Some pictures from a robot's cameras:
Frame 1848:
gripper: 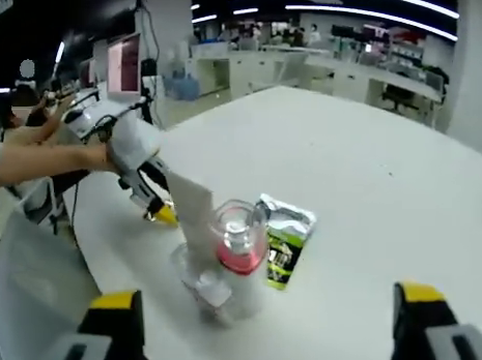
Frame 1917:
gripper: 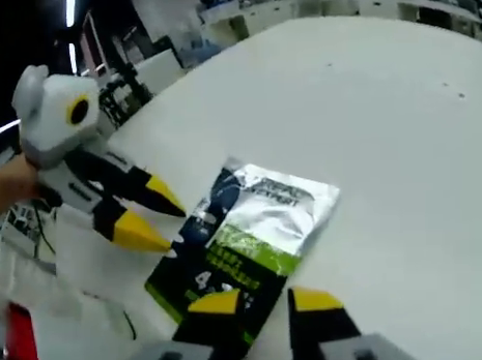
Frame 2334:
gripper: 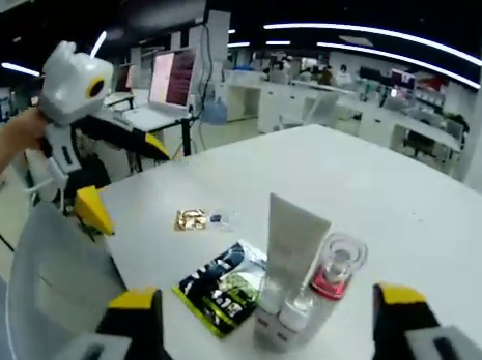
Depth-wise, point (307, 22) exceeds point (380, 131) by 2012 millimeters.
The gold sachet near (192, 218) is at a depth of 449 millimeters.
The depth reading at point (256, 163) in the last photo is 686 millimeters.
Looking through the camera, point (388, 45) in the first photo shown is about 3158 millimeters away.
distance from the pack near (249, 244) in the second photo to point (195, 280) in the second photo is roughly 54 millimeters
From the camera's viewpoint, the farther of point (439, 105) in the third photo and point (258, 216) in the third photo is point (439, 105) in the third photo.
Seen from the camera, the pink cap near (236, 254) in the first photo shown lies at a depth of 169 millimeters.
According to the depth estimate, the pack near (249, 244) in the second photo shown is 161 millimeters from the camera.
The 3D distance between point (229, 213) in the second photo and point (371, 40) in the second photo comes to 502 millimeters.
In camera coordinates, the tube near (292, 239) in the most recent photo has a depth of 183 millimeters.
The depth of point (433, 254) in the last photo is 313 millimeters.
